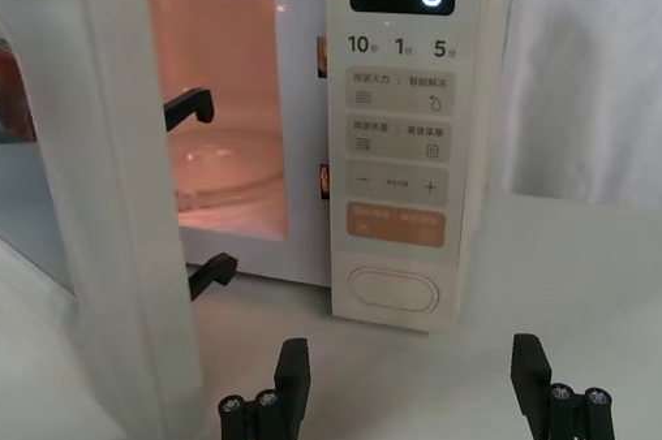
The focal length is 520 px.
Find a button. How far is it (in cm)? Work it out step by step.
Position in the image: (392, 290)
Endpoints: (348, 282), (438, 297)
Size in pixels = √((438 − 348)² + (297 − 282)²) = 91 px
Actual size ≈ 5.7 cm
Distance = focal length × actual size / size in pixels = 520 × 5.7 / 91 = 32.6 cm
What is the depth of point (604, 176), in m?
0.607
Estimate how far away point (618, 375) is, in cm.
31.8
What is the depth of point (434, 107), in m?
0.267
